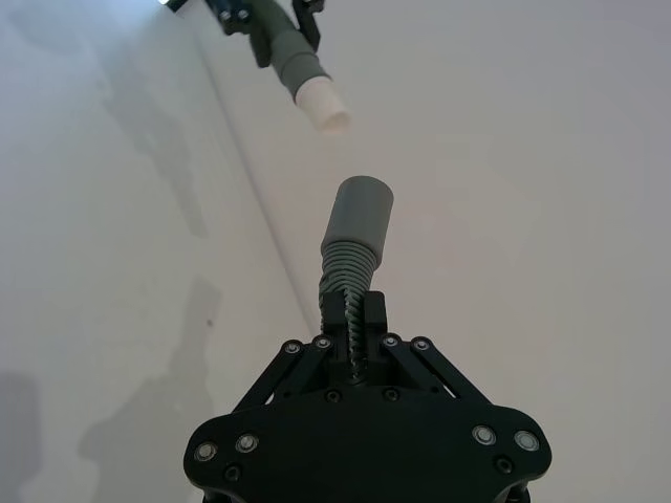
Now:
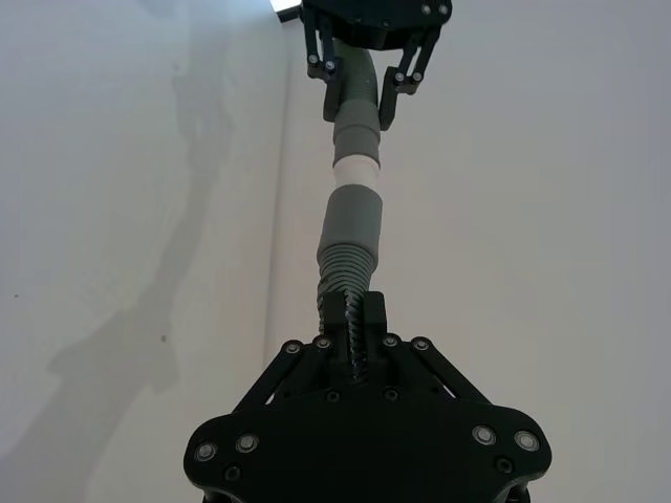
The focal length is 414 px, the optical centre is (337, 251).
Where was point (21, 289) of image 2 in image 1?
[71, 325]
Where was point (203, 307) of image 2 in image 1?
[226, 292]
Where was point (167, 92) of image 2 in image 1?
[103, 116]
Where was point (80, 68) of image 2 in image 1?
[18, 120]
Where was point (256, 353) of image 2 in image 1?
[289, 317]
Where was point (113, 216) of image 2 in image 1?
[113, 240]
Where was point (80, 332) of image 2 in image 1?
[136, 344]
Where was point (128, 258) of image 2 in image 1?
[143, 271]
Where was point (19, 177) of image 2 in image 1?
[19, 233]
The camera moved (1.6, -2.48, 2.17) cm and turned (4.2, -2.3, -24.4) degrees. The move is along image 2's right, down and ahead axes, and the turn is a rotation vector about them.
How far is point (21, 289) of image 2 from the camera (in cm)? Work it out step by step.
Same point in image 1: (71, 325)
Lens distortion: small
With the camera's turn undone = (71, 325) rotated by (-4.2, 2.3, 24.4) degrees = (79, 242)
Disparity in x = 79 − 21 = 58 px
Pixels from centre = 79 − 337 = -258 px
Depth = (focal length × move right − pixels from centre × move ahead) / disparity = (414 × 1.6 − (-258) × 2.17) / 58 = (662.4 − (-559.86)) / 58 = 1222.26 / 58 = 21.1 cm
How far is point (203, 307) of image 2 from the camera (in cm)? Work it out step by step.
Same point in image 1: (226, 292)
Lens distortion: small
With the camera's turn undone = (226, 292) rotated by (-4.2, 2.3, 24.4) degrees = (229, 275)
Disparity in y = 275 − 307 = -32 px
Pixels from centre = 275 − 251 = 24 px
Depth = (focal length × move down − pixels from centre × move ahead) / disparity = (414 × (-2.48) − 24 × 2.17) / (-32) = (-1026.72 − 52.08) / (-32) = -1078.8 / (-32) = 33.7 cm
